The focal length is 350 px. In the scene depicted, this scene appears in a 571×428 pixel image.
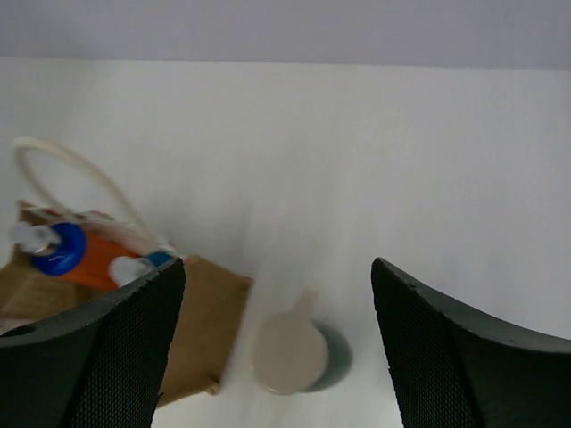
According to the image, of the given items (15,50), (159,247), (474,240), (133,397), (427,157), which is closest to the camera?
(133,397)

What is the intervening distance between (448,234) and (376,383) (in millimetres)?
194

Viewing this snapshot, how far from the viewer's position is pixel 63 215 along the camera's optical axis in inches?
13.48

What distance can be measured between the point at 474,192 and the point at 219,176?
345 millimetres

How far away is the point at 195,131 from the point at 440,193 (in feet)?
1.216

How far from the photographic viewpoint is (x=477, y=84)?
50.0 centimetres

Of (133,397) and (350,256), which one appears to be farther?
(350,256)

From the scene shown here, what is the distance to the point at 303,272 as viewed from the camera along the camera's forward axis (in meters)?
0.437

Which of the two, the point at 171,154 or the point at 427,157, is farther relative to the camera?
the point at 171,154

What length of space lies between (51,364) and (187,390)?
1.020 feet

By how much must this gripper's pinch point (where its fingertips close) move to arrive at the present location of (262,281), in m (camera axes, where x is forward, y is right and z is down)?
(0.291, -0.025, 0.061)

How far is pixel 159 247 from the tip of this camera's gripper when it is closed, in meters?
0.203

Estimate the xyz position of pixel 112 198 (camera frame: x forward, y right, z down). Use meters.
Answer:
(0.262, -0.130, -0.014)

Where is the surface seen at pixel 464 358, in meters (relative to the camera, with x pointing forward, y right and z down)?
(0.075, 0.039, 0.031)

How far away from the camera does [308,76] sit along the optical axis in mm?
557

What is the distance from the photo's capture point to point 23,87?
0.659 metres

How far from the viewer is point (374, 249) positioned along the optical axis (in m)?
0.433

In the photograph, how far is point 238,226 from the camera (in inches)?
18.69

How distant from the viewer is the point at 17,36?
638mm

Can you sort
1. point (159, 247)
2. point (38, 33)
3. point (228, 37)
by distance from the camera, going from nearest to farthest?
point (159, 247), point (228, 37), point (38, 33)

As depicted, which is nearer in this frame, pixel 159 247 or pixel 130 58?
pixel 159 247

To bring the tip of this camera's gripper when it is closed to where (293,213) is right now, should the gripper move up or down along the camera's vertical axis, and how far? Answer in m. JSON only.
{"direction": "up", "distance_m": 0.025}

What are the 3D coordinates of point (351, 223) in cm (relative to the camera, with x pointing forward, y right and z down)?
(45.1, 8.4, 0.8)

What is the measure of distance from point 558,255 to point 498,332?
416 mm

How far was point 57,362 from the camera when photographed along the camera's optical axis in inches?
2.58

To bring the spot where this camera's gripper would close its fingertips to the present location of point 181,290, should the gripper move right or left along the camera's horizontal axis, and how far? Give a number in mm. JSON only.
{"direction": "left", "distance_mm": 40}

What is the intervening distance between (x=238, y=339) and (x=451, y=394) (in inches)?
14.38
